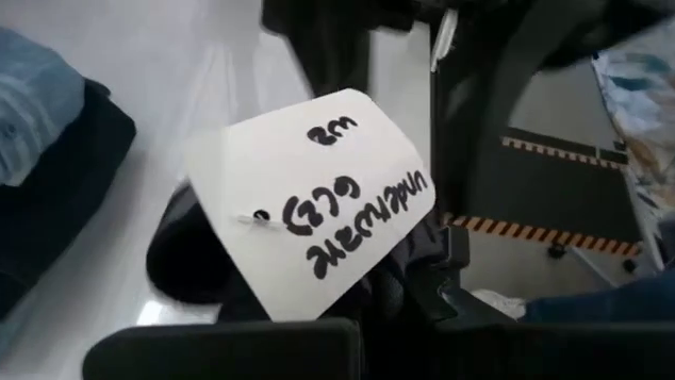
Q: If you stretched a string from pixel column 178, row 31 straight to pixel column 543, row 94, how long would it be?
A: Roughly 1.966 metres
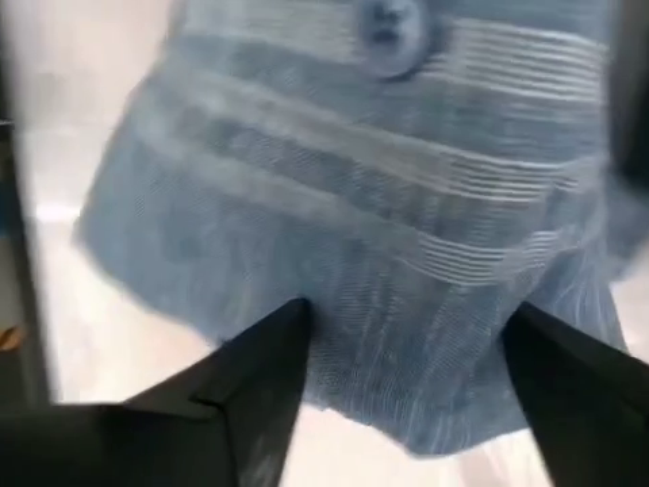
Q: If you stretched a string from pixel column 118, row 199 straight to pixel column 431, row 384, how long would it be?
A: Roughly 0.118 metres
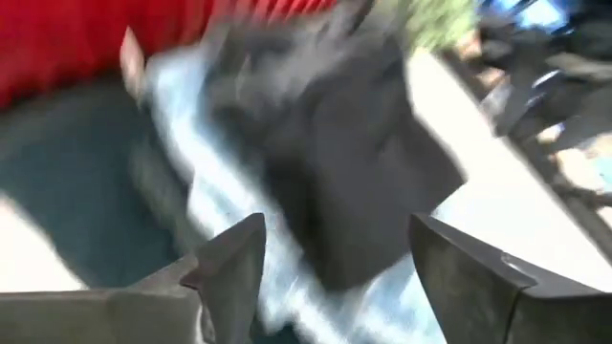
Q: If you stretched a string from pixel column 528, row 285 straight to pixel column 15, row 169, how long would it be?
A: Roughly 0.293 metres
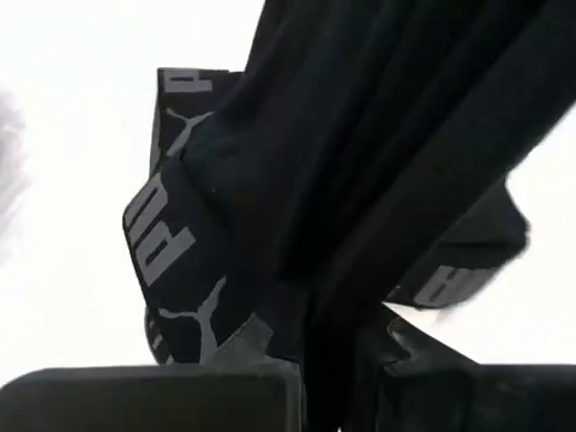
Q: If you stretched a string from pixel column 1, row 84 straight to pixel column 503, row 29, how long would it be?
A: Roughly 0.244 metres
